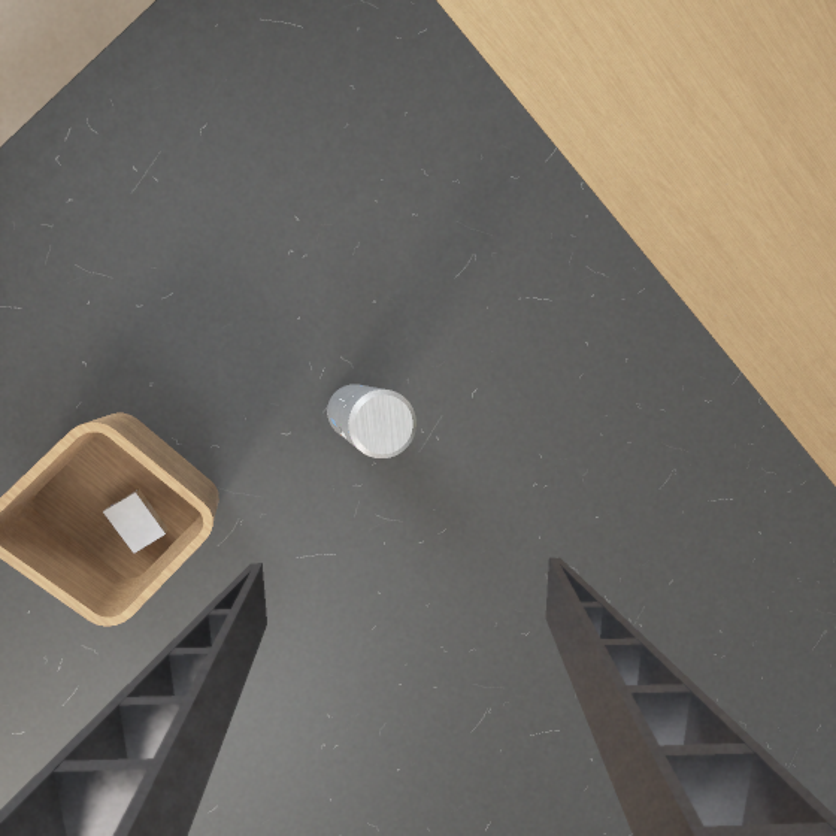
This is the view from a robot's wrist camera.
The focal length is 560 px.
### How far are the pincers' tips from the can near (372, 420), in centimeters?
28.9 cm from the fingertips.

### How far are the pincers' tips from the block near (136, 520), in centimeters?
42.9 cm from the fingertips.

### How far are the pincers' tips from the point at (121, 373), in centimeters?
44.5 cm from the fingertips.

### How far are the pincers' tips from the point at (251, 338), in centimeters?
42.8 cm from the fingertips.

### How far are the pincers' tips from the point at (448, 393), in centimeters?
44.8 cm from the fingertips.

